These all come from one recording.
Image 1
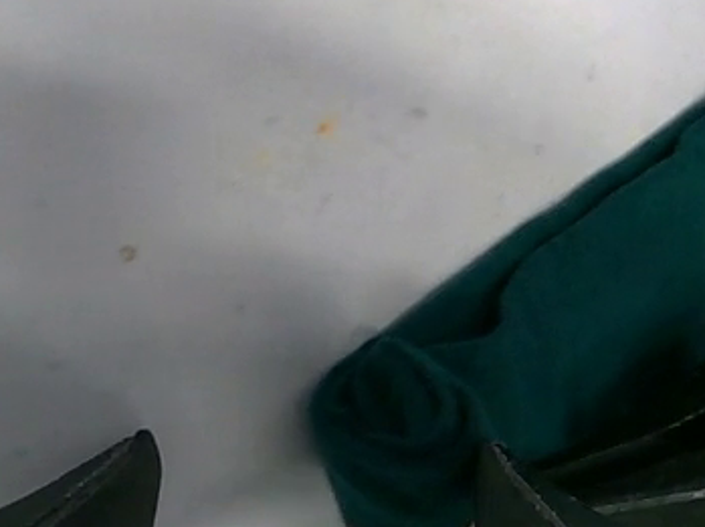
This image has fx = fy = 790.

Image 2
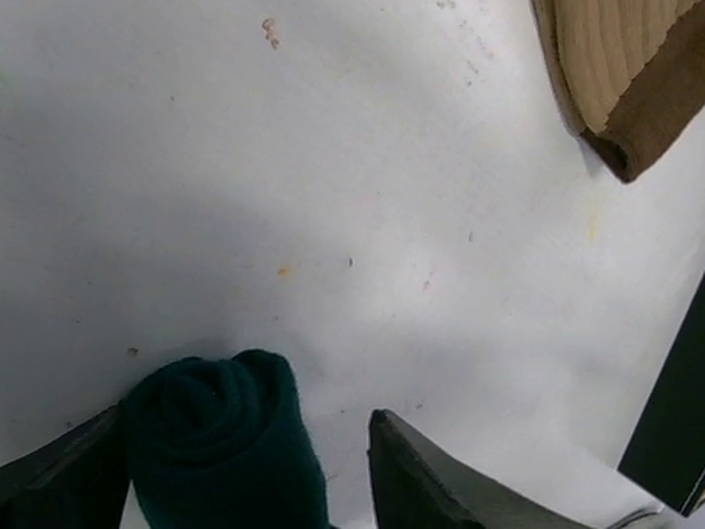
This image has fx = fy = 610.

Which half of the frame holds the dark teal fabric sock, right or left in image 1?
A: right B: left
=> A
